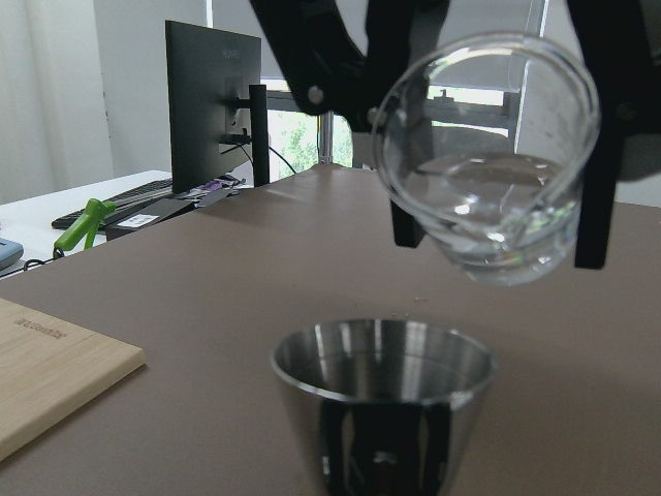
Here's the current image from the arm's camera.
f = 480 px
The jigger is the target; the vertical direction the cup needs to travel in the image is down.
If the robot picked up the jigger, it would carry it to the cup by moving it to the right in the frame.
